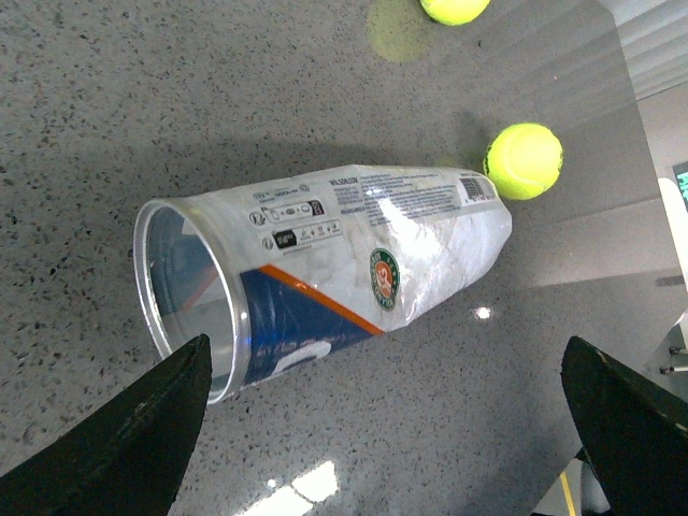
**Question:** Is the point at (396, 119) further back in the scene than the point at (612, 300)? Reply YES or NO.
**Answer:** NO

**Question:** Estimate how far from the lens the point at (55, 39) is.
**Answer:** 7 in

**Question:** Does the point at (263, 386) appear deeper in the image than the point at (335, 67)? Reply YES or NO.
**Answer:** NO

